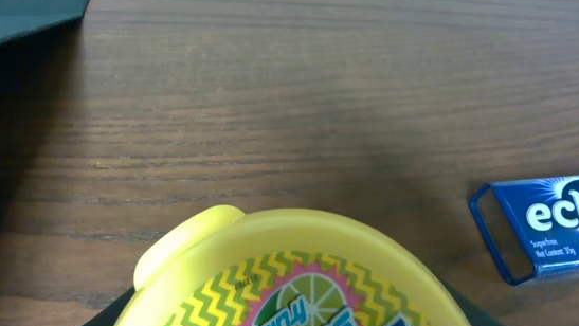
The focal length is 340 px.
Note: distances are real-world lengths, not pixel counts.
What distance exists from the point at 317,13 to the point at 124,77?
0.136 metres

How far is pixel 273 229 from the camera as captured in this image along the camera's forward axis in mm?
66

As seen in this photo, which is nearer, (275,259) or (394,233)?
(275,259)

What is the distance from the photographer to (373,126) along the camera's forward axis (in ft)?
0.603

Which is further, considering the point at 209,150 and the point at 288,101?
the point at 288,101

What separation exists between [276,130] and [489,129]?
115 mm

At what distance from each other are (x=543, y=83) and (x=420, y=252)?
0.146 metres

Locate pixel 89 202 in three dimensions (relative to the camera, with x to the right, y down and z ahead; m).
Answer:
(-0.089, 0.018, 0.151)

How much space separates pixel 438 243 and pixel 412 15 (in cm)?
17.1

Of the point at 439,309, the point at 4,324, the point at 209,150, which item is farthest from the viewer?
the point at 209,150

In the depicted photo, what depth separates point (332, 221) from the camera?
6.8 cm

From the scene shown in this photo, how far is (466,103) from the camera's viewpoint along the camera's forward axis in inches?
7.76

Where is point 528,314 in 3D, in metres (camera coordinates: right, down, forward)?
(0.092, 0.059, 0.134)

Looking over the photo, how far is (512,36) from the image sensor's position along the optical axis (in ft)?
0.772

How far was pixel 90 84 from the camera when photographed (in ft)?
0.629

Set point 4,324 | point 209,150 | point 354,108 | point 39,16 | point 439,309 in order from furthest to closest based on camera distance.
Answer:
point 39,16 → point 354,108 → point 209,150 → point 4,324 → point 439,309

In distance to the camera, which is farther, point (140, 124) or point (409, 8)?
point (409, 8)

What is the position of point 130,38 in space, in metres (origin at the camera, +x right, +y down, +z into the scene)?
(-0.102, -0.080, 0.216)

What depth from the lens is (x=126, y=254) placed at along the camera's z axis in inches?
5.48

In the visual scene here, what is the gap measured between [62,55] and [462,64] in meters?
0.247

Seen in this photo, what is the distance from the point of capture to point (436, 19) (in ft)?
0.795

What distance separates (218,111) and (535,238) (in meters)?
0.152

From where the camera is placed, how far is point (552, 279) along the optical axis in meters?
0.142
